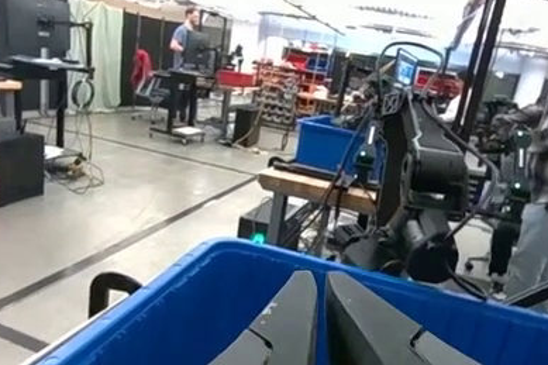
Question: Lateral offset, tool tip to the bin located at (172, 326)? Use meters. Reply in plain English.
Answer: Taken left-right from the claw, the bin located at (172, 326) is located 0.130m to the left.

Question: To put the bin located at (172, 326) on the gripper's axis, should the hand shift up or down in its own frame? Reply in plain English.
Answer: For pointing at the bin located at (172, 326), the required vertical shift in the tool frame is down.

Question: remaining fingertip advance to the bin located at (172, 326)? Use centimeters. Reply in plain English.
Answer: Counting only the direction the gripper points, the bin located at (172, 326) is ahead of the jaw tips by 31.1cm.

